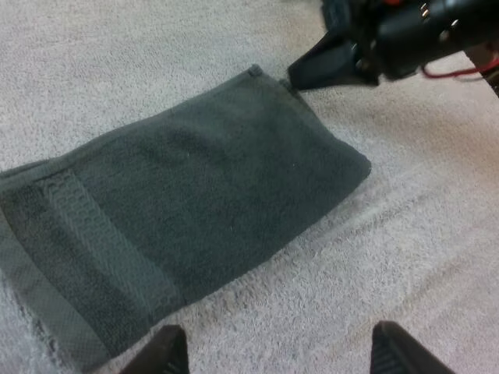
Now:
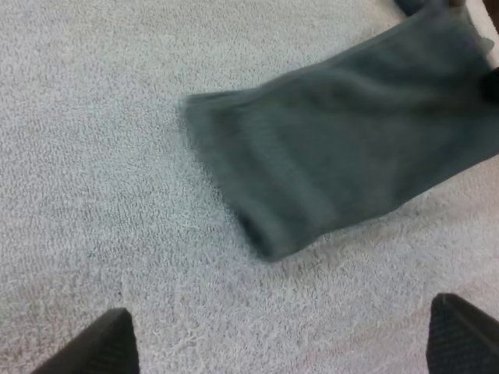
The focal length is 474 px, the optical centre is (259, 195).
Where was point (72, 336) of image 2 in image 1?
out of view
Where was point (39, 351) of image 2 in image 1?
out of view
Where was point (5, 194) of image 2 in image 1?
out of view
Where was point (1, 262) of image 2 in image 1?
out of view
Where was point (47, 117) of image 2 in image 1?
out of view
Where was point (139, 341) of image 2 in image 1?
out of view
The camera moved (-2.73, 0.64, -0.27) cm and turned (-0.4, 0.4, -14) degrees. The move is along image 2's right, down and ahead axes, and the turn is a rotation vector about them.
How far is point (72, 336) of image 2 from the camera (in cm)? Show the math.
Match in image 1: out of view, so can't triangulate
Depth by eye ≈ 28.3 cm
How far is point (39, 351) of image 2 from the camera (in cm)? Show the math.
Match in image 1: out of view, so can't triangulate
Depth by eye ≈ 27.2 cm
